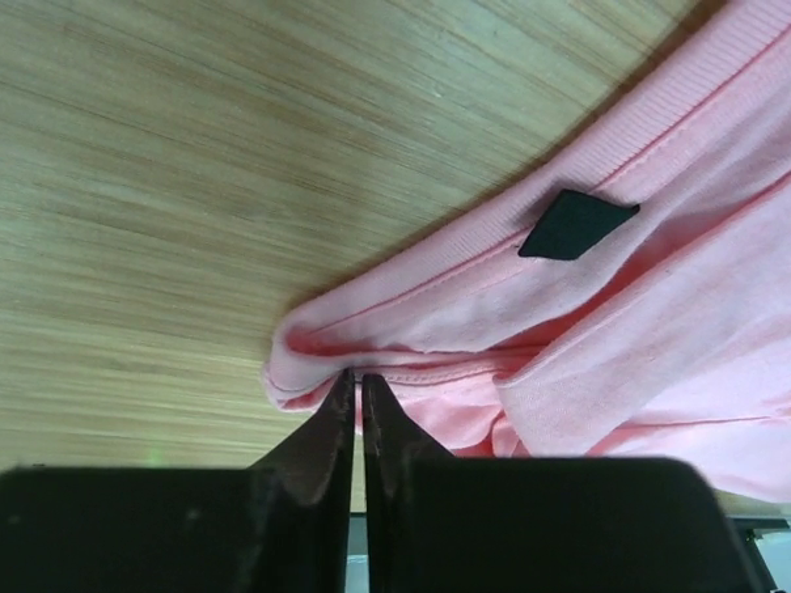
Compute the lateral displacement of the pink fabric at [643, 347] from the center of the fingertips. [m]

Right 0.073 m.

